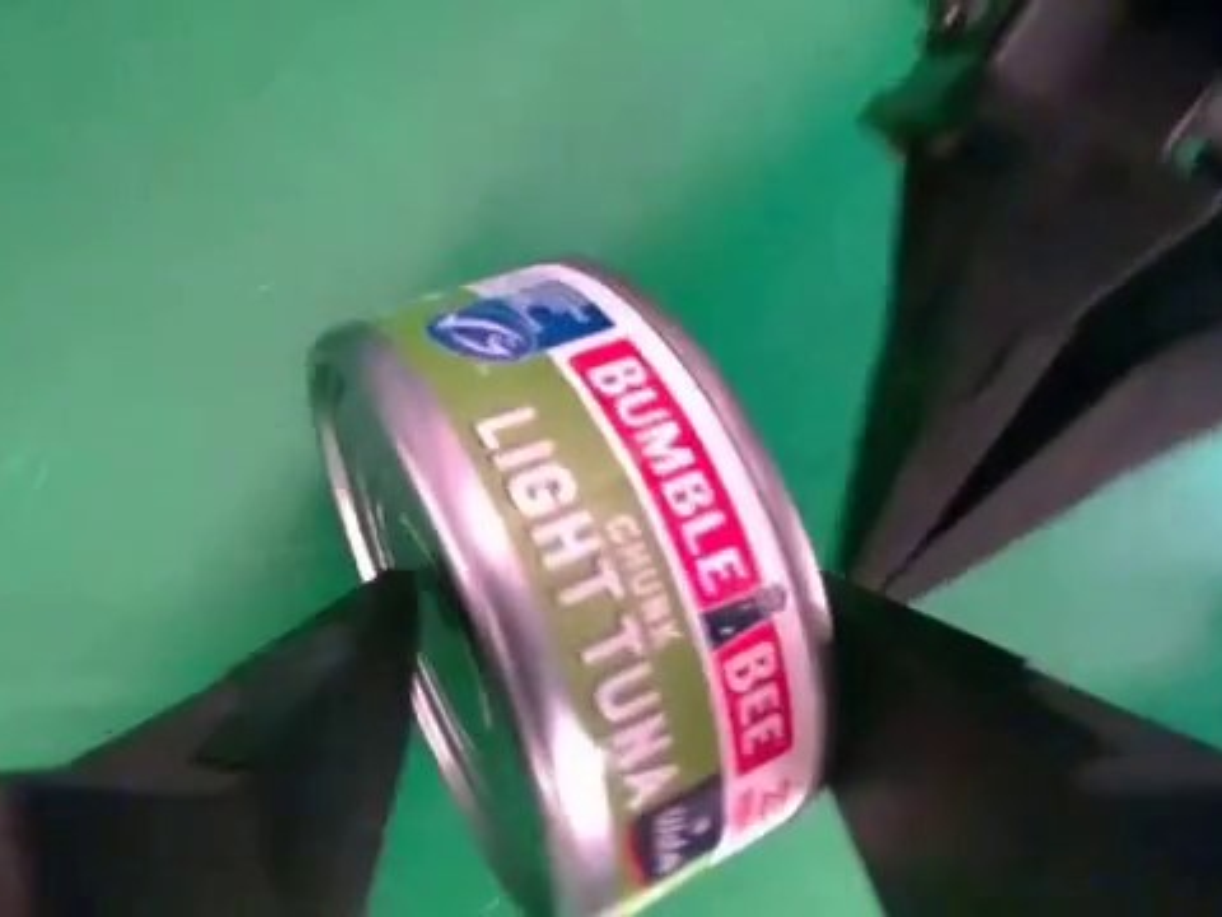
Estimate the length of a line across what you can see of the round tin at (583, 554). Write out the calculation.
Physical size ≈ 6.7 cm
Endpoints: (477, 284), (705, 865)
Size in pixels = sqrt((705 - 477)^2 + (865 - 284)^2) = 624 px
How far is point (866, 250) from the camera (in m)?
0.210
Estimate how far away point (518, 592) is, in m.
0.074
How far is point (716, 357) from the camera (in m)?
0.188
